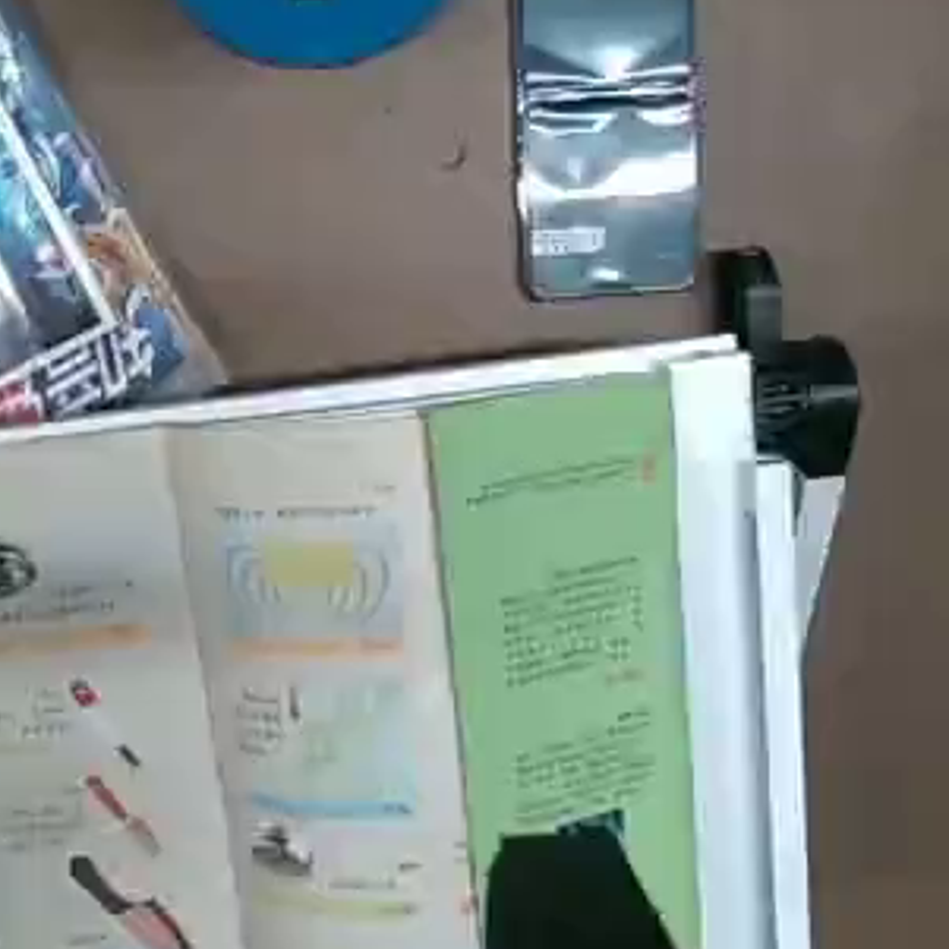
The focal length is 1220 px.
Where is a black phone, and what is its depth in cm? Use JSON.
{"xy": [606, 130], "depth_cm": 51.1}
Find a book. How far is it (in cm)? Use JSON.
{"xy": [228, 688], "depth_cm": 41.9}
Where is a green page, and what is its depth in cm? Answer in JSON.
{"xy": [550, 477], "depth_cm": 39.4}
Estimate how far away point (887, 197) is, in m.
0.52
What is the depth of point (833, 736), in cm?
57.5
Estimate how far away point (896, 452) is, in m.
0.55
